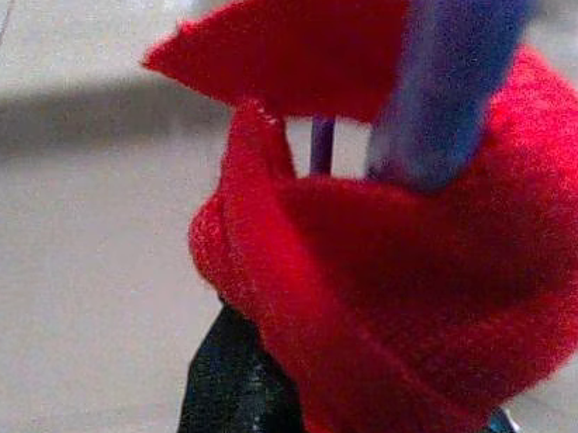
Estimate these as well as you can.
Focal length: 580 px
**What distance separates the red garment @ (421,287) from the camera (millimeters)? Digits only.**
55

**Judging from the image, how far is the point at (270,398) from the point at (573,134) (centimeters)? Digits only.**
4.1

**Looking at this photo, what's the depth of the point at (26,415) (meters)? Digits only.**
0.821

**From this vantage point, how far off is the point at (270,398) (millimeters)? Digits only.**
64

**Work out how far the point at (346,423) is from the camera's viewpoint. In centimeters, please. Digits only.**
5.9

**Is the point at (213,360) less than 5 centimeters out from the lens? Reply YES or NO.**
NO

